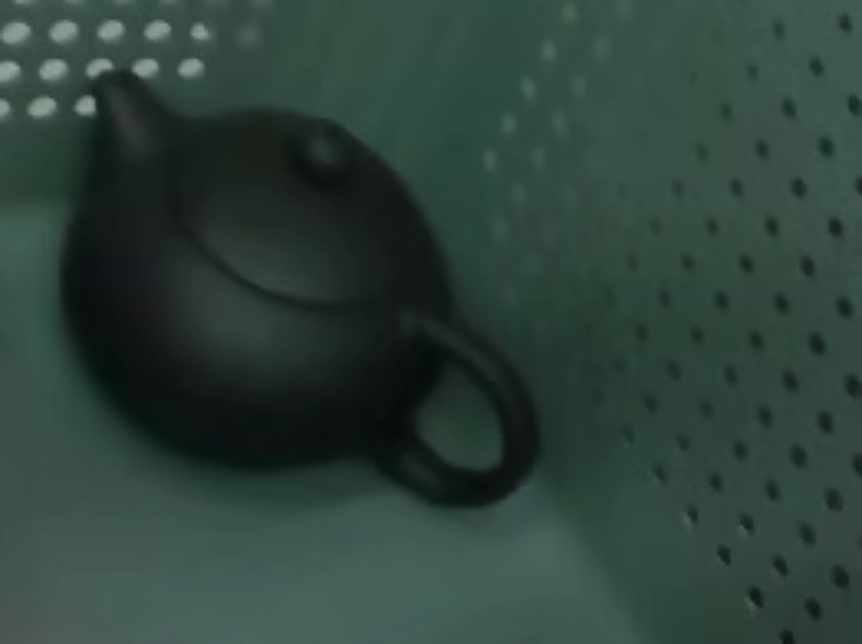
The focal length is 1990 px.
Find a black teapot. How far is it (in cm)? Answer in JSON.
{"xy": [278, 303], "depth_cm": 38.5}
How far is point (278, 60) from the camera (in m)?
0.441
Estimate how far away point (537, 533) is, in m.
0.423
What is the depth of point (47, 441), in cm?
39.5
